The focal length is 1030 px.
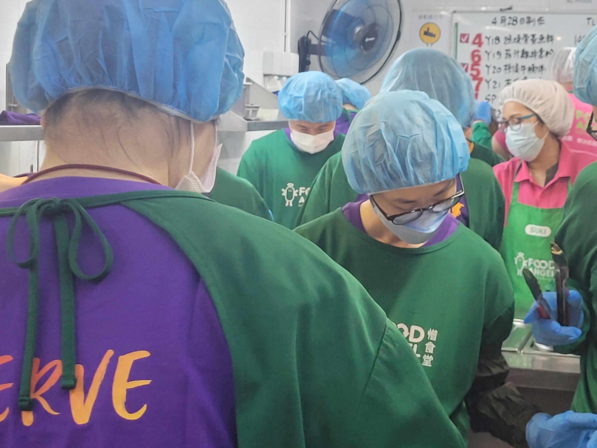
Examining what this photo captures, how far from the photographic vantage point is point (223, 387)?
3.76 feet

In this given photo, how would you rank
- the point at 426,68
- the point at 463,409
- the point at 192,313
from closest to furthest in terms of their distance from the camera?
the point at 192,313 → the point at 463,409 → the point at 426,68

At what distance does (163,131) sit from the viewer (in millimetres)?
1331

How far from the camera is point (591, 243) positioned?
263 cm

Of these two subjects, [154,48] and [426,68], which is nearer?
[154,48]

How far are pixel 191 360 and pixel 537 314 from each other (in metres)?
1.74

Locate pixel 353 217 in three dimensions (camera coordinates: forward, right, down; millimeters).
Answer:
(2715, 146, -17)

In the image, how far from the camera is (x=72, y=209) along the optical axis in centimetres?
116

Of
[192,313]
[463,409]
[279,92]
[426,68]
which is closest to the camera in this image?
[192,313]

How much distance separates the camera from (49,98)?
1.32m

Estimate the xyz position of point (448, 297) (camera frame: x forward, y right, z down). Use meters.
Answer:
(2.56, 0.38, 0.18)

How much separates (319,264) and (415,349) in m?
1.33

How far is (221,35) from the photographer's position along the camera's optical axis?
4.58 feet

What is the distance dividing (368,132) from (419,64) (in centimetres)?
235

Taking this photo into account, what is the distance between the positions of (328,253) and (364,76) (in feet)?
23.7

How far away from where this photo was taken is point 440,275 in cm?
258

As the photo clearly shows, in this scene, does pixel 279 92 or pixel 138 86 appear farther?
pixel 279 92

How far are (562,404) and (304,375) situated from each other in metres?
2.45

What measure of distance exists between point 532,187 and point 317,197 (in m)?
1.30

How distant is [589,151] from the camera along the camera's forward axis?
5167 mm

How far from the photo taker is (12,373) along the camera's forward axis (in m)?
1.14

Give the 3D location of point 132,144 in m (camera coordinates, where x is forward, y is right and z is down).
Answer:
(1.29, -0.21, -0.10)

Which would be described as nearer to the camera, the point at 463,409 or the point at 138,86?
the point at 138,86
